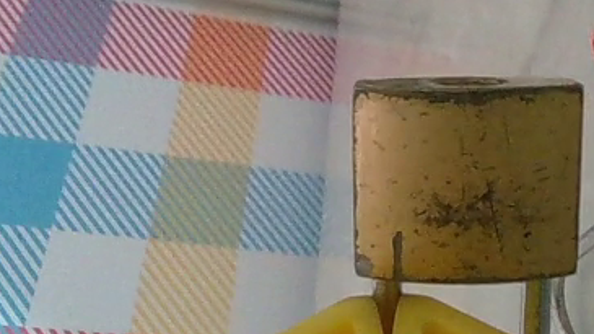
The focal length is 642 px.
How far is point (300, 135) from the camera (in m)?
0.704
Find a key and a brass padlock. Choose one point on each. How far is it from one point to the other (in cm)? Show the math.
Key: at (390, 303), depth ≈ 8.5 cm
Brass padlock: at (468, 177), depth ≈ 8.0 cm
Gap across the image ≈ 2.0 cm
Depth gap = 8.5 - 8.0 = 0.5 cm
Distance = √(gap across the image² + depth gap²) = √(2.0² + 0.5²) = 2.1 cm
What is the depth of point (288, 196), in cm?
67.1
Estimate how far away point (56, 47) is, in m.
0.676
